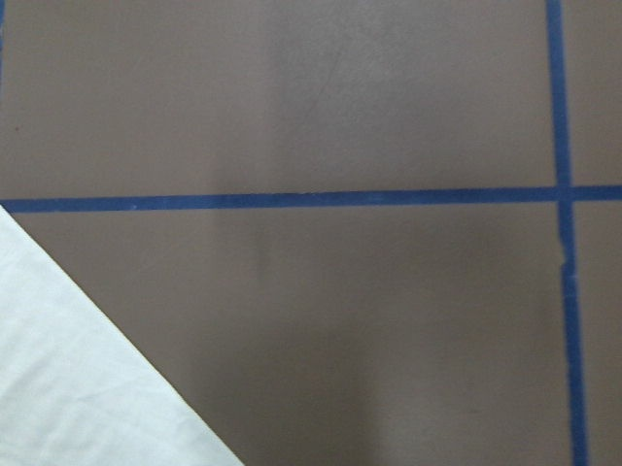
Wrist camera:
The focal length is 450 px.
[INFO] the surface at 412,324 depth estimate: 12 inches
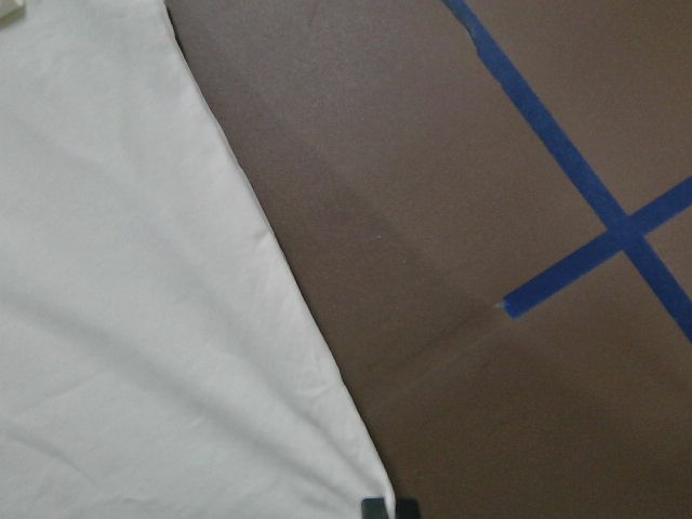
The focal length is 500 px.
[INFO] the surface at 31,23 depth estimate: 10 inches
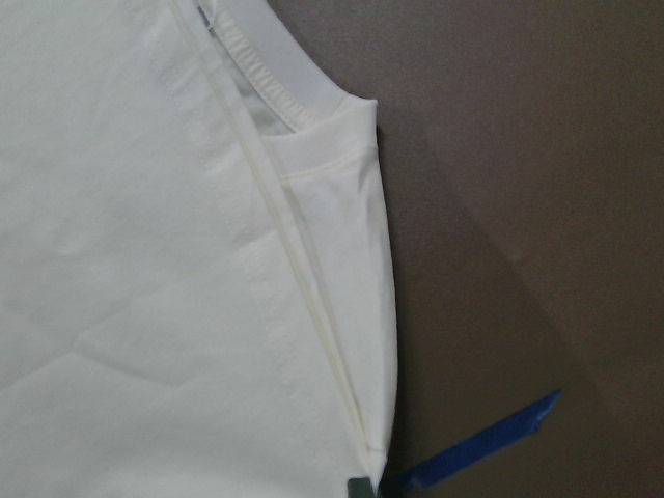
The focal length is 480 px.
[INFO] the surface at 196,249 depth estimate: 9 inches
